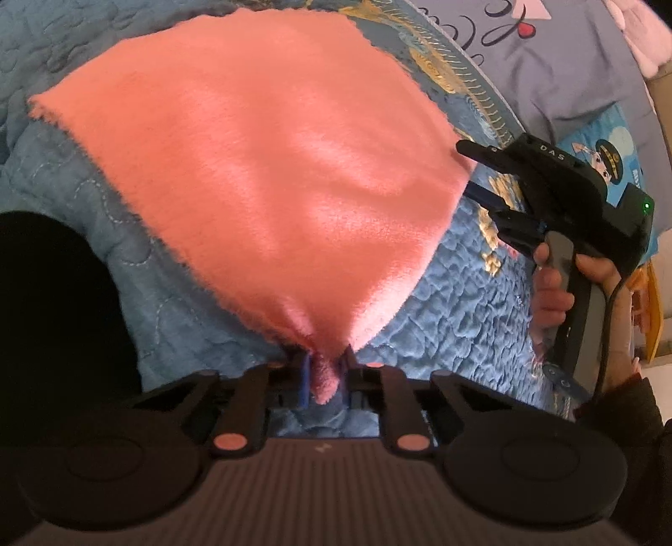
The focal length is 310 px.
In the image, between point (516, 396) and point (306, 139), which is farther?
point (516, 396)

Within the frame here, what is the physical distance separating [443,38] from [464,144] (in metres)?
0.45

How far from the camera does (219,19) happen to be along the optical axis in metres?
0.18

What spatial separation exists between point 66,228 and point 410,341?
215 mm

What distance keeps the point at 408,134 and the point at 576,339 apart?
0.21 meters

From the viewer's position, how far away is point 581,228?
18.8cm

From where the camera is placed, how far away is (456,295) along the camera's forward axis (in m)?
0.25

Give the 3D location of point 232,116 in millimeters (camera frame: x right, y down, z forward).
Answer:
(-50, -89, 154)

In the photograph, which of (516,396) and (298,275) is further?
(516,396)

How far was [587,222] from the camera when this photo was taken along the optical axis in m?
0.18

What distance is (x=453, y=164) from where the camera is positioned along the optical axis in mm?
265

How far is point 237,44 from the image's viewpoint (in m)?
0.17

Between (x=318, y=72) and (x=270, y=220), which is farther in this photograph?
(x=318, y=72)

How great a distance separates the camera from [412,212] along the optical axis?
0.20m

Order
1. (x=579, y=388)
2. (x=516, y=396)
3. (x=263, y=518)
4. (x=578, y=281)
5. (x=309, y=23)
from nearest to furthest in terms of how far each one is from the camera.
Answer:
(x=263, y=518)
(x=579, y=388)
(x=578, y=281)
(x=309, y=23)
(x=516, y=396)

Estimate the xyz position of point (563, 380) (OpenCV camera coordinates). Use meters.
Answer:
(0.168, 0.073, 0.159)

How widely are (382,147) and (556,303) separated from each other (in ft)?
0.57

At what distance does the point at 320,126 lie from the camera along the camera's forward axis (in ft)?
0.60

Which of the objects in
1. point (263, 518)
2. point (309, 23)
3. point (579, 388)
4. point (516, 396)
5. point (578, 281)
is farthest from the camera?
point (516, 396)

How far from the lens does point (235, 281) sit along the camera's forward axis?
0.14 meters

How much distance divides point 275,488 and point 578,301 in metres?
0.23

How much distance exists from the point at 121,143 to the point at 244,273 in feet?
0.31

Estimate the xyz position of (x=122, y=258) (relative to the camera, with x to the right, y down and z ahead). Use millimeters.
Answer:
(-89, -7, 119)
